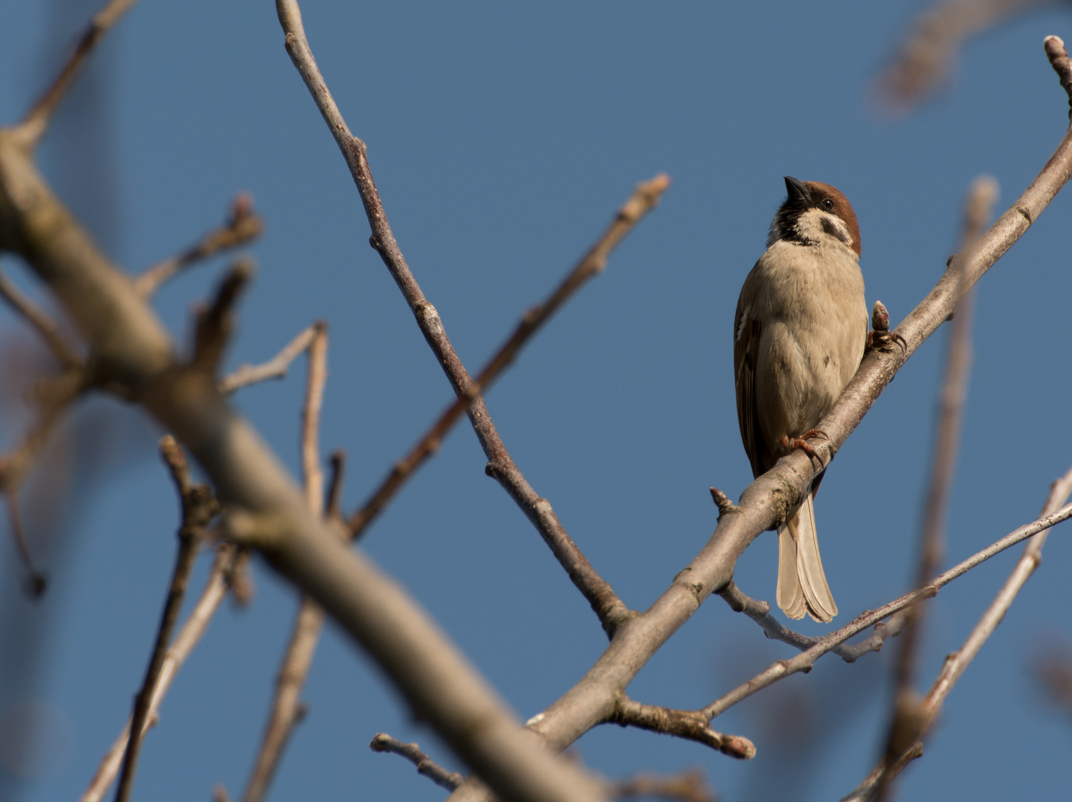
the bird perched on branch real width:
3.8 cm
the bird perched on branch tip-to-tip length:
13.0 cm
